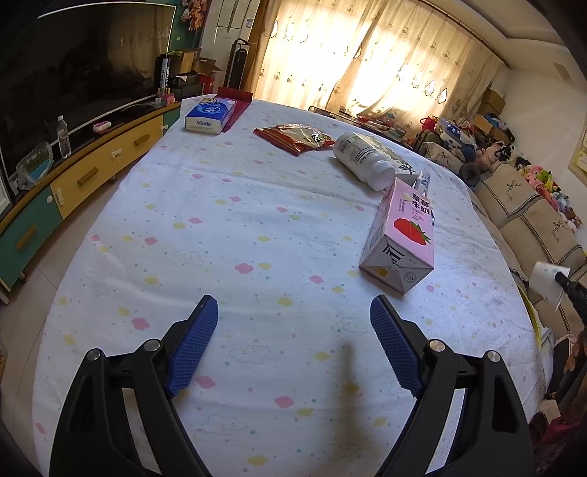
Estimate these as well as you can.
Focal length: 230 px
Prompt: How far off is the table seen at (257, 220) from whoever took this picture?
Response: 180 millimetres

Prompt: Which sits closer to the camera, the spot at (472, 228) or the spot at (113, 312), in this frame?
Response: the spot at (113, 312)

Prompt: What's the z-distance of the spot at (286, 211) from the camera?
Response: 195 millimetres

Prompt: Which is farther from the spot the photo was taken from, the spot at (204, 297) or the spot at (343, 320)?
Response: the spot at (343, 320)

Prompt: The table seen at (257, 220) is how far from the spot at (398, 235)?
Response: 109 millimetres

